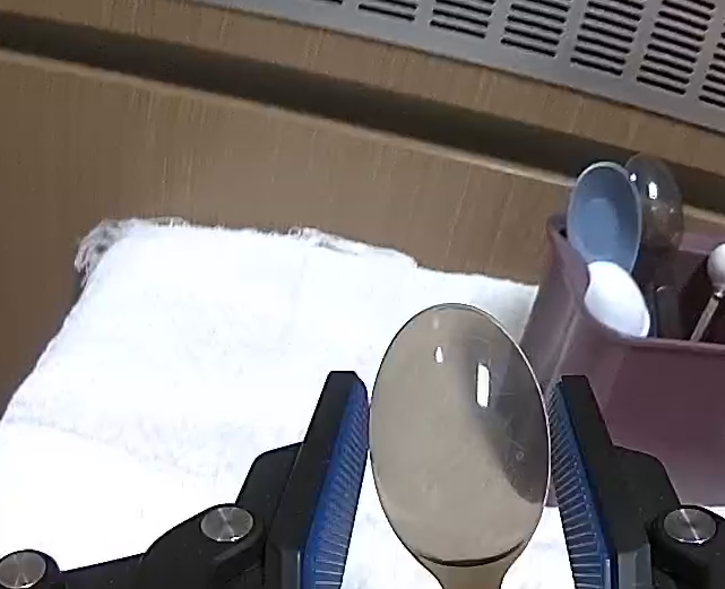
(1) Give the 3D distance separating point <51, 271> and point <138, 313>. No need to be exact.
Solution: roughly 15 centimeters
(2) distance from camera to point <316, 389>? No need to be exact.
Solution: roughly 34 centimeters
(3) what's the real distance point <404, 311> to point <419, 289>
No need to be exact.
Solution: roughly 2 centimeters
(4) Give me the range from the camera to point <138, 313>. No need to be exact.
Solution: roughly 35 centimeters
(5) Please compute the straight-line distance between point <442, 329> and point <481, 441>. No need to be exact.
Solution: roughly 2 centimeters
